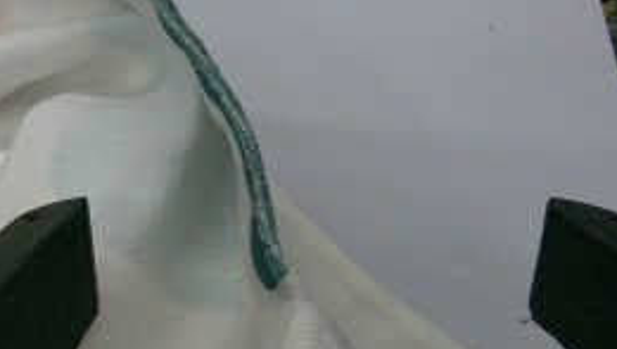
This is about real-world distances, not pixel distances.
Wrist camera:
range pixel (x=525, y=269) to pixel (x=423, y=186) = 46 mm
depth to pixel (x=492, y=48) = 251 mm
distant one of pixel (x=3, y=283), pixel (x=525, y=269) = Pixel (x=525, y=269)
